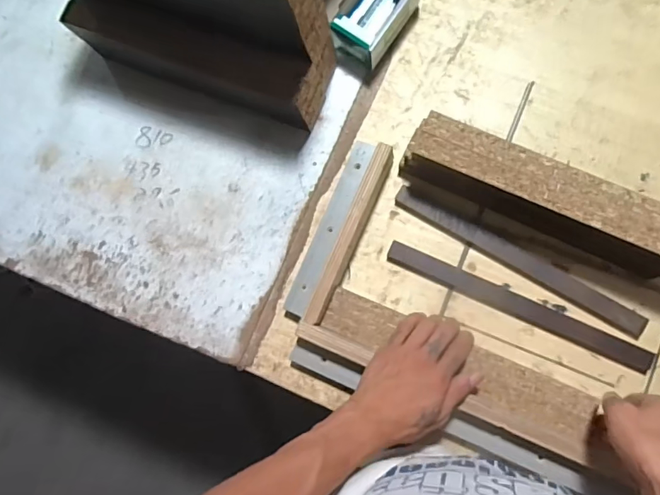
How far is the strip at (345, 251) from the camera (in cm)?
54.7
